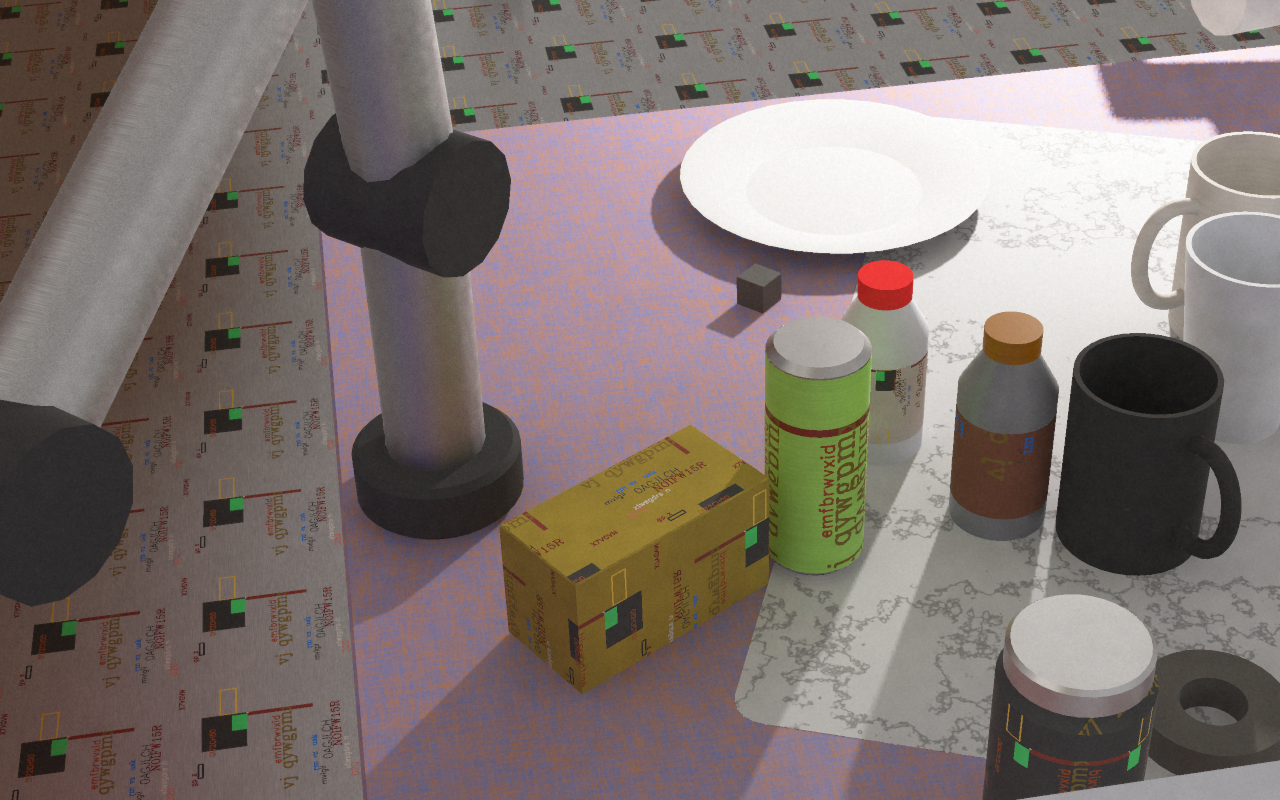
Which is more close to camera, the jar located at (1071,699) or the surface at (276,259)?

the jar located at (1071,699)

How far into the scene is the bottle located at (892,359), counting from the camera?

43.7 in

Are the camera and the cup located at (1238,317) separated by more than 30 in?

yes

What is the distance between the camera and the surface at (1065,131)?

57.4 in

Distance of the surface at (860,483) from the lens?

41.4 in

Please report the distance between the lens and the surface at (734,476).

40.6 in

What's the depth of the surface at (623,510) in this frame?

39.9 in

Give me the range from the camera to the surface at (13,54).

146.8 in

